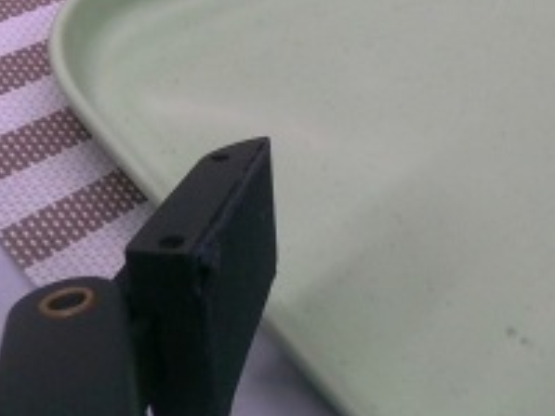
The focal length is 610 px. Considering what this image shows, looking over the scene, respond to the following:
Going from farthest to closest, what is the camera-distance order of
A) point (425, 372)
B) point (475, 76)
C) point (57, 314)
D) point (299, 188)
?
point (475, 76), point (299, 188), point (425, 372), point (57, 314)

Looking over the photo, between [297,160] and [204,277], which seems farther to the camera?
[297,160]

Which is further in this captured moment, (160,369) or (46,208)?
(46,208)

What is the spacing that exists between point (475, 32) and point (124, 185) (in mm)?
122

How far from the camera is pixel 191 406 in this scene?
0.08 meters

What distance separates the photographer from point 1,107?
0.16 meters

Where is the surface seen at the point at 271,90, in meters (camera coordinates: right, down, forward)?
(-0.001, -0.033, 0.170)

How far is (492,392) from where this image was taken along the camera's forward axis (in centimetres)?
13.2

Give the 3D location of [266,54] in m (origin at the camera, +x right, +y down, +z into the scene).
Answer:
(-0.003, -0.044, 0.176)

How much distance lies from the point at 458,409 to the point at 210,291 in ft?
0.27

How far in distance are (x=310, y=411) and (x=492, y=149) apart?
9.0 centimetres

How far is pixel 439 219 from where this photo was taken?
0.15 m

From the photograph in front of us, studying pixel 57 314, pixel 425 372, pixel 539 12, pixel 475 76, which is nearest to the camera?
pixel 57 314

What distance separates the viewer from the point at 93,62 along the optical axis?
164mm

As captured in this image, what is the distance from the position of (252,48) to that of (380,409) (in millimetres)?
105

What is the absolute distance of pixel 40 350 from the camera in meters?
0.07

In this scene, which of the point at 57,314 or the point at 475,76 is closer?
the point at 57,314

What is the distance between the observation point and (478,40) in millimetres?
192

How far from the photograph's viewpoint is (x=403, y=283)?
0.14 meters

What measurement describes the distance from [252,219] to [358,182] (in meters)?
0.07

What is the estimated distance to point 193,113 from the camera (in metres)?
0.16

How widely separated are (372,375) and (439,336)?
1.9 centimetres

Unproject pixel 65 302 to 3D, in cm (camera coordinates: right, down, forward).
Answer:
(-2.3, 1.1, 7.5)
